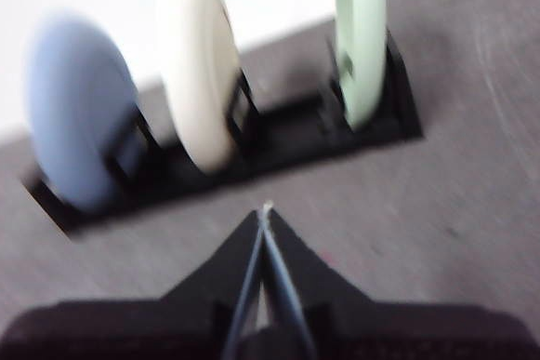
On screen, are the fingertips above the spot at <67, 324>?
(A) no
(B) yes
(B) yes
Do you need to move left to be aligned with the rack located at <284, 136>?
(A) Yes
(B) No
(B) No
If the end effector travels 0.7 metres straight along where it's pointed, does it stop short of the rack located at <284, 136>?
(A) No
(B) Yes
(A) No
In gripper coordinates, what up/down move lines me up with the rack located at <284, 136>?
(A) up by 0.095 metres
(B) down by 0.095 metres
(B) down by 0.095 metres
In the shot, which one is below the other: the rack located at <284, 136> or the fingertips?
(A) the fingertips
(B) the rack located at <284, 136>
(A) the fingertips
